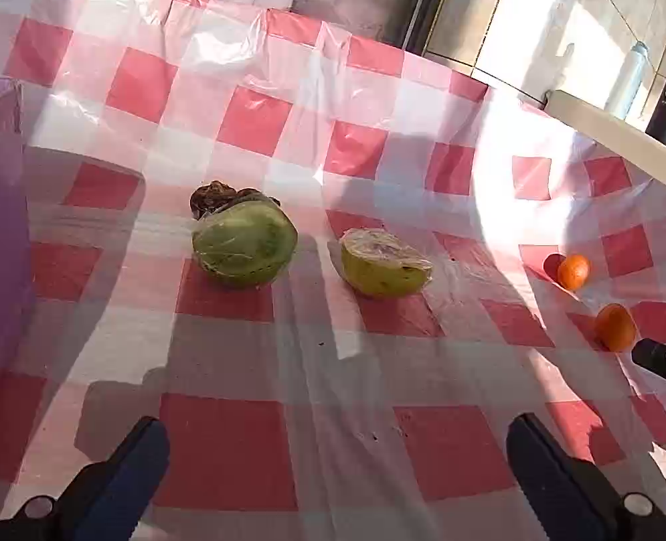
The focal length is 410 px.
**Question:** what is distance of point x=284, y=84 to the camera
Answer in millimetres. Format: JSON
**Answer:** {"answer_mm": 353}

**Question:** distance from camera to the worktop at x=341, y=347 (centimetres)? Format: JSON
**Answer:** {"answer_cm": 23.1}

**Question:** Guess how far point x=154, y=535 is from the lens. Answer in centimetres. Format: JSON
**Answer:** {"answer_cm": 11.5}

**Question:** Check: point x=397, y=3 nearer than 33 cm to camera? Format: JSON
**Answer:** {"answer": false}

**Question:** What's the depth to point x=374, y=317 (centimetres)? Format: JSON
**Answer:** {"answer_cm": 26.4}

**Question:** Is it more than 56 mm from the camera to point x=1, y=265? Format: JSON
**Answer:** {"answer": true}

